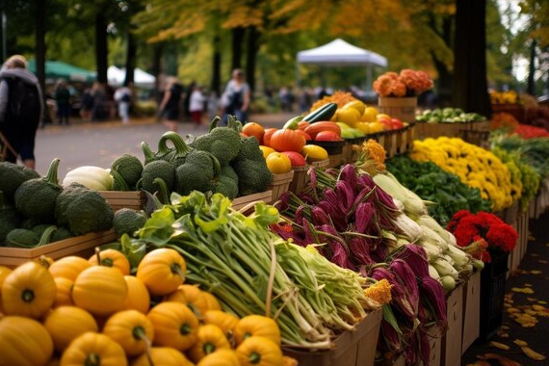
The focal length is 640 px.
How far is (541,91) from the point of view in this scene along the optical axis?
52928mm

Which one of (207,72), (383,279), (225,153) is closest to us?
(383,279)

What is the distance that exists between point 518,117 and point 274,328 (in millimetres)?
14062

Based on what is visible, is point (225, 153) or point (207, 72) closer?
point (225, 153)

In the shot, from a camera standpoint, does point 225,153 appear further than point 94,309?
Yes

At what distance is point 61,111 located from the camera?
2882cm

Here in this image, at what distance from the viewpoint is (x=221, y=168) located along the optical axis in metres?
4.00

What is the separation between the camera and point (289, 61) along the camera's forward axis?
4544 cm

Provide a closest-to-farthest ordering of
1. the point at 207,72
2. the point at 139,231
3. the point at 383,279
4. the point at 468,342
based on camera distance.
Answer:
the point at 139,231, the point at 383,279, the point at 468,342, the point at 207,72

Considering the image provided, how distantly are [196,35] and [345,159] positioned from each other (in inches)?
1095

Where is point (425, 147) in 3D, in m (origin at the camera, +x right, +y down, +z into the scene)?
(1.85, -0.43, 7.87)

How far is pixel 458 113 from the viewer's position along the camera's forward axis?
11129mm

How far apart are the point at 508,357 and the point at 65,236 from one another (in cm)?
352

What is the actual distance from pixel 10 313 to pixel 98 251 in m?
0.43

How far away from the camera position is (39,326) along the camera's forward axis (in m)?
2.03

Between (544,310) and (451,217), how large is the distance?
120 centimetres

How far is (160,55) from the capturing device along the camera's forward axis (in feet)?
114

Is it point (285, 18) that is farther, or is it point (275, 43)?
point (275, 43)

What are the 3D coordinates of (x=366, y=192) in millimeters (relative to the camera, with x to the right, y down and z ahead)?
(634, 63, 4434)

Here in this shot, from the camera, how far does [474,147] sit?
842cm

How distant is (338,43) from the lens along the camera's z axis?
1162 inches

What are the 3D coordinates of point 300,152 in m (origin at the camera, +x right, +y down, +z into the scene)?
(0.21, -0.24, 5.12)

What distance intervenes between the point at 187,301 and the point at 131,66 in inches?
1300
